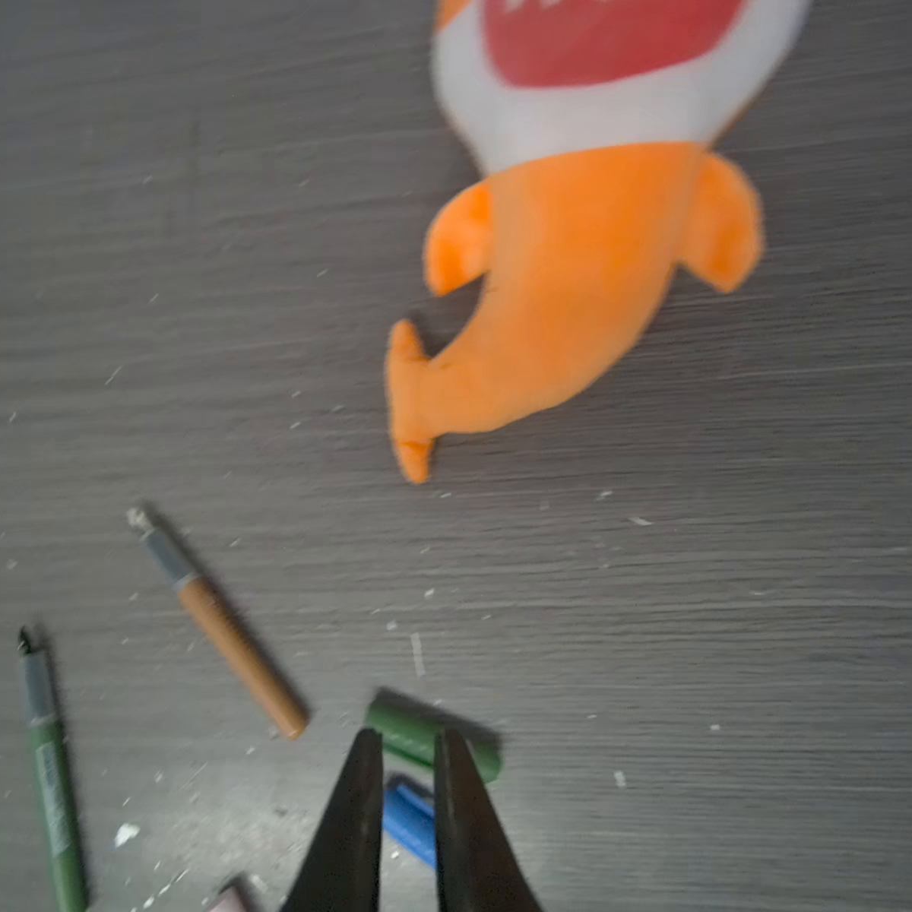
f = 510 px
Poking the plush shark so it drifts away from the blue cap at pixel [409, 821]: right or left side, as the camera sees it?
left
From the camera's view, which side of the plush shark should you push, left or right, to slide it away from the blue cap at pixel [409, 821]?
left
